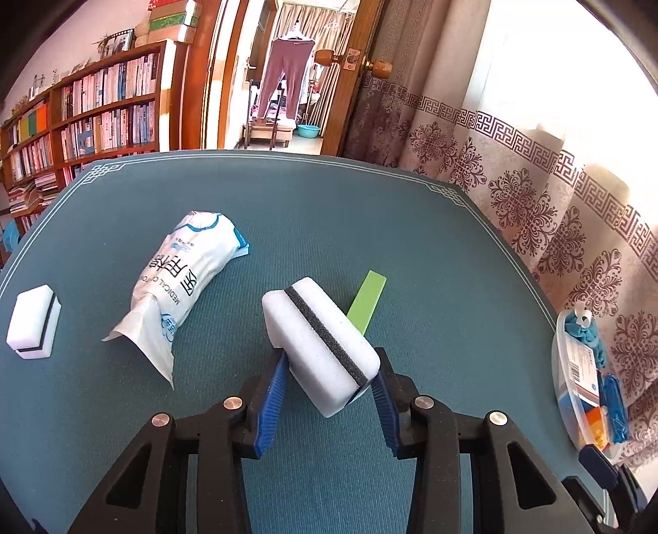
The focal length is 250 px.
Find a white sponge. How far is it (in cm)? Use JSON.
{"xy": [334, 364], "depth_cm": 9.8}
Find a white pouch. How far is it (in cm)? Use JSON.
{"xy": [206, 240], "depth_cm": 15.0}
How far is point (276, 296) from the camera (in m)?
0.116
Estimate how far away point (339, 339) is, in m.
0.104
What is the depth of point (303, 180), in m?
0.322
